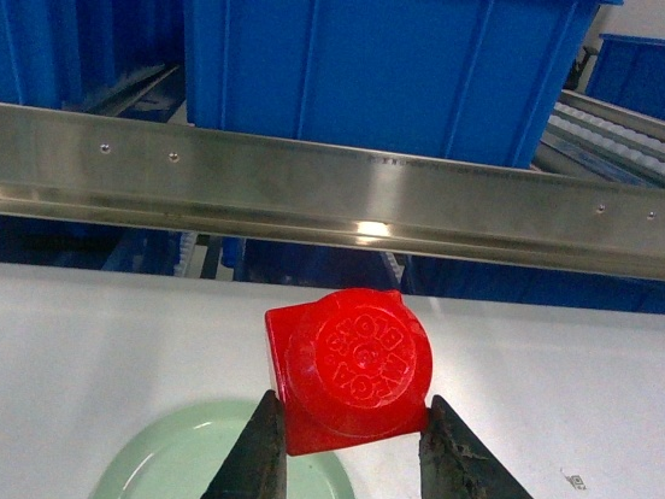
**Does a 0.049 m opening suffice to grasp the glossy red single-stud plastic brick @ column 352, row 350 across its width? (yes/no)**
Yes

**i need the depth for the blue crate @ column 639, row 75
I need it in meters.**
The camera is 1.195 m from the blue crate @ column 639, row 75.

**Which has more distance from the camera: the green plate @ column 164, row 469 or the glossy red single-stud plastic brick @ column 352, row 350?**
The green plate lies farther out.

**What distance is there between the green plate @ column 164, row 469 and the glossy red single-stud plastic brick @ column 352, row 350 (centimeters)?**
My estimate is 31.3 cm.

